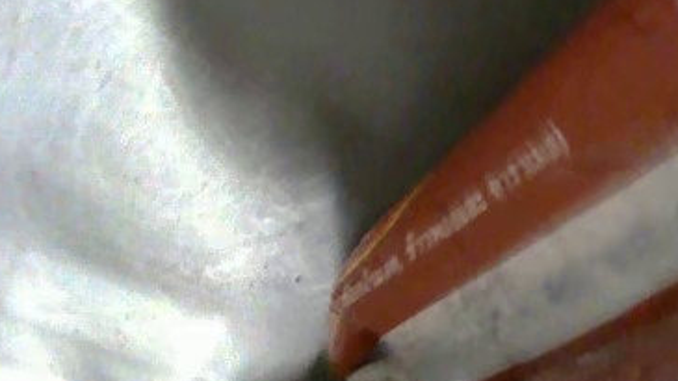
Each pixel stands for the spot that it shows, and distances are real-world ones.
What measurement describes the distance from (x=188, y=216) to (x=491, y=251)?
4.3cm

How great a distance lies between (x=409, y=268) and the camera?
73 mm

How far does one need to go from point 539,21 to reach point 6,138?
0.226ft

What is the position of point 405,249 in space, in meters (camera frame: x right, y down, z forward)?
(0.008, 0.007, 0.074)

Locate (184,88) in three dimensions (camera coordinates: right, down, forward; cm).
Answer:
(-1.9, -1.3, 7.5)

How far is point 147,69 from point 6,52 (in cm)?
1.7

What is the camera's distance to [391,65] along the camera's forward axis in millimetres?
70

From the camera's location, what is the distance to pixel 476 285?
6.9 cm

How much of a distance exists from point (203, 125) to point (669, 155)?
2.14 inches

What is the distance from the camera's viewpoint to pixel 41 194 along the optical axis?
88mm

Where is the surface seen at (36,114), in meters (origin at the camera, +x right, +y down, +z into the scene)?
(-0.038, -0.010, 0.079)

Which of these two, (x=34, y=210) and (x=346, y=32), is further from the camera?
(x=34, y=210)

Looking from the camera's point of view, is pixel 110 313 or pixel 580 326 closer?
pixel 580 326

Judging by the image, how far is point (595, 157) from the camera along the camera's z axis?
2.38 inches

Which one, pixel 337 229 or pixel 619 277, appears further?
pixel 337 229

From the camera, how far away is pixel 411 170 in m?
0.078

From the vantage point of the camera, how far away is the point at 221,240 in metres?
0.090

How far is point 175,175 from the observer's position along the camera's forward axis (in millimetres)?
83

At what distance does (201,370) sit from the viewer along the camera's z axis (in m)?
0.109

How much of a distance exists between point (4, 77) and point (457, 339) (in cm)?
6.3

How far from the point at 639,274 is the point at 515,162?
0.018m
